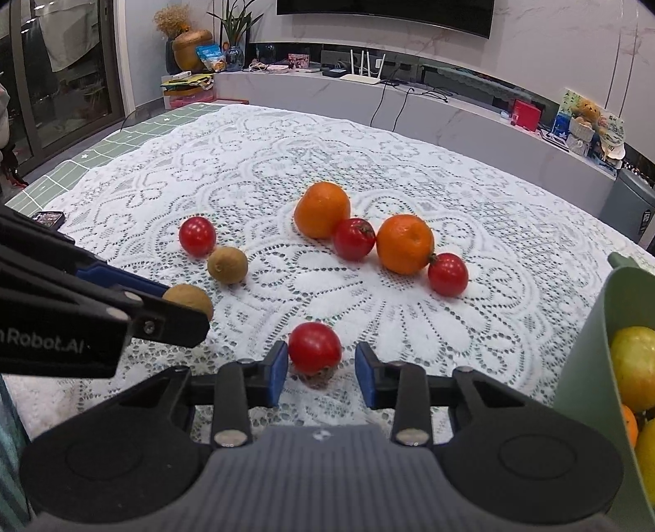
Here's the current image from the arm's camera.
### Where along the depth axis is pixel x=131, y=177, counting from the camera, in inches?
about 13.0 in

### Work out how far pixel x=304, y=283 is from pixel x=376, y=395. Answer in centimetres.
about 12.6 cm

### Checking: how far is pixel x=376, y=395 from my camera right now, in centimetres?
about 9.9 cm

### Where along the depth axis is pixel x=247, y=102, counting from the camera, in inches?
about 67.7 in

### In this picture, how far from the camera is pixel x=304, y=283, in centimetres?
about 21.7 cm

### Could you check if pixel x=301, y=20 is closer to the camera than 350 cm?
yep

